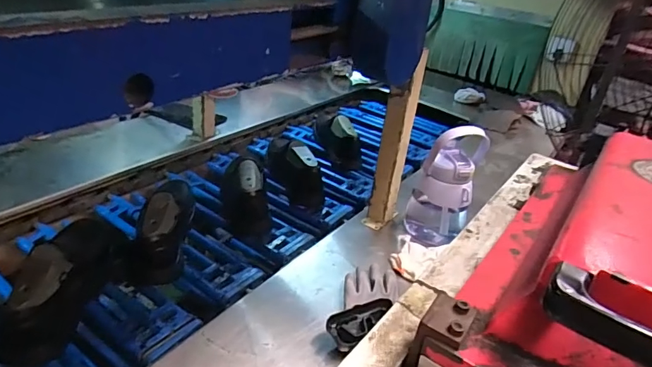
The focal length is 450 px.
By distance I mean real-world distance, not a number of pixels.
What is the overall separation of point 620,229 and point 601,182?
97mm

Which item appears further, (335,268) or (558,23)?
(558,23)

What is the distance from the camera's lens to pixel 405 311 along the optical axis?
462 millimetres

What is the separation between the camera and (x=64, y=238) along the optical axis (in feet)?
2.29

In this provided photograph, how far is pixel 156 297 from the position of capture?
0.68m

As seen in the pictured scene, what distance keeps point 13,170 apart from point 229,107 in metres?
0.90

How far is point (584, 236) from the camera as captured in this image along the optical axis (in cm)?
38.1

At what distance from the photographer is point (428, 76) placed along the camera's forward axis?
2.20 m

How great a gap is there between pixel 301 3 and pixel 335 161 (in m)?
0.64

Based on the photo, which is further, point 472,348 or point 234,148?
point 234,148

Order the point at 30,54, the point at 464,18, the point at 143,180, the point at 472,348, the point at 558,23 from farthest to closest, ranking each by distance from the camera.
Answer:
1. the point at 464,18
2. the point at 558,23
3. the point at 143,180
4. the point at 472,348
5. the point at 30,54

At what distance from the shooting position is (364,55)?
1.943ft

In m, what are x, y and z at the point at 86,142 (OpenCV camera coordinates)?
(-0.557, -0.096, 1.039)

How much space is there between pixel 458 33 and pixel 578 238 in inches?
70.13

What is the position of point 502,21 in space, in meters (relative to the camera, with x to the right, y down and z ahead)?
(0.733, -0.673, 1.853)

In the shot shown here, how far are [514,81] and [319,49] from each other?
5.147 feet

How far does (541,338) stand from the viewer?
353mm

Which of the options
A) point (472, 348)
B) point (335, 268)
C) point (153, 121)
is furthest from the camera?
point (153, 121)

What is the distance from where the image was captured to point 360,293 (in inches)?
26.42

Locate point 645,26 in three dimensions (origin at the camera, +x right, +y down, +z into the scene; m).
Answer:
(1.140, -0.560, 1.593)

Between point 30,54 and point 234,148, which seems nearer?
point 30,54

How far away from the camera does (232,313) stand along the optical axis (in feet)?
2.11

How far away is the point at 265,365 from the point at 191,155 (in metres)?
0.66
